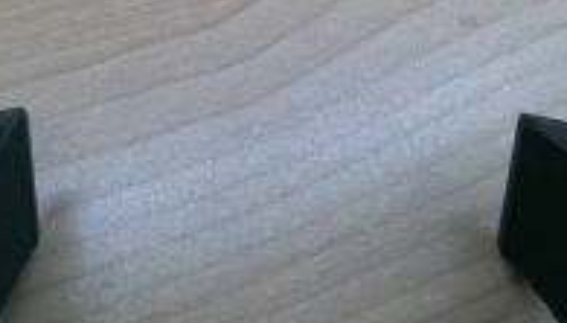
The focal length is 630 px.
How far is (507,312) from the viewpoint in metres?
0.11

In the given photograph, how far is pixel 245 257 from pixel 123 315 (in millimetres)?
23

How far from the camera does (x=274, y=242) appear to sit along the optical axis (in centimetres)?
11.2

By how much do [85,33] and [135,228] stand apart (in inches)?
1.67

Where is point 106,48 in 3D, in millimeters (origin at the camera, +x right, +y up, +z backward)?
(-36, 23, -122)

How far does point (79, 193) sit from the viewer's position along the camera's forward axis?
0.11m

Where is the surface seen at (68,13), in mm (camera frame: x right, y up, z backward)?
(-44, 31, -124)

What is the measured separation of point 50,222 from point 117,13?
4.5 cm

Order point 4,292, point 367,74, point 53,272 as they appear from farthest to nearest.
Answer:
1. point 367,74
2. point 53,272
3. point 4,292

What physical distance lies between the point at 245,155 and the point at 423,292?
0.126 feet

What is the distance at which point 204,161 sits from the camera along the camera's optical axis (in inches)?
4.56

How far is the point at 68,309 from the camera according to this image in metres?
0.10

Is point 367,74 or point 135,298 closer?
point 135,298

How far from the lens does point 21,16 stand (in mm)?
123

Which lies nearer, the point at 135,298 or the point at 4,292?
the point at 4,292

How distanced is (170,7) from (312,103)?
0.04m

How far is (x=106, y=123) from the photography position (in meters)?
0.12

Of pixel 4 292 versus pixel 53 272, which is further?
pixel 53 272

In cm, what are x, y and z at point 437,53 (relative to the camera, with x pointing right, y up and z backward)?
(3.1, 2.2, -13.0)

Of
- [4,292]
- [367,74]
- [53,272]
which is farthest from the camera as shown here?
[367,74]

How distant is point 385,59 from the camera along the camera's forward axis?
5.06 inches

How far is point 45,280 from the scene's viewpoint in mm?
104

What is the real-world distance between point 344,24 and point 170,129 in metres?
0.04
